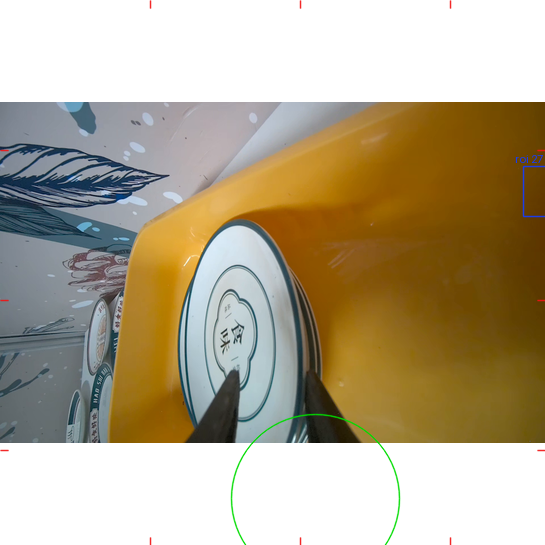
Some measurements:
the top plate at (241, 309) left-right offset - left: 0.022 meters
